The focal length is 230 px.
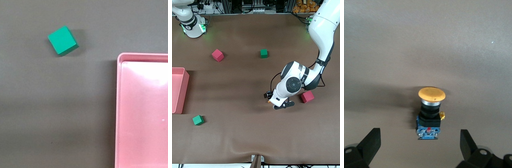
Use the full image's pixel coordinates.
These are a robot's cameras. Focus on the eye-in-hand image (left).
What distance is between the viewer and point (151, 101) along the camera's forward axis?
0.57 m

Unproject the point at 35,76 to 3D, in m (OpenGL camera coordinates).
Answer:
(-0.120, 0.019, -0.607)

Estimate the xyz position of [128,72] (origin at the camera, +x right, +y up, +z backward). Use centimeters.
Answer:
(11.1, 2.8, -57.4)

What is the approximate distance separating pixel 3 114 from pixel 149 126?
1.233 ft

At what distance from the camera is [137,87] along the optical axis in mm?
574

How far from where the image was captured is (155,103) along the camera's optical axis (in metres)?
0.57

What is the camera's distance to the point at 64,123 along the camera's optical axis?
0.60 metres

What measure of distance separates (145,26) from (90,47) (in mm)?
144

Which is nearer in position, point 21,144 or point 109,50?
point 109,50

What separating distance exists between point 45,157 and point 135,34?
1.284 feet

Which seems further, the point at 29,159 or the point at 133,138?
the point at 29,159

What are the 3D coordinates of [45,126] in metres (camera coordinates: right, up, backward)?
(-0.098, -0.111, -0.610)

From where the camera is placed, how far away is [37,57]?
23.77 inches

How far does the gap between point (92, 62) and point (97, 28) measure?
3.33 inches

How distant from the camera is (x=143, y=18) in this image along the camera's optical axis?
564 mm

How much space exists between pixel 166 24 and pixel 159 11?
0.04m

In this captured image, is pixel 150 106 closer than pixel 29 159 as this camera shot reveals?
Yes

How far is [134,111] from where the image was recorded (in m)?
0.58

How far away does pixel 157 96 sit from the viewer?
0.57 m

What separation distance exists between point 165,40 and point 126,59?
10.9 centimetres

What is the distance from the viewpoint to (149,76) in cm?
56.8
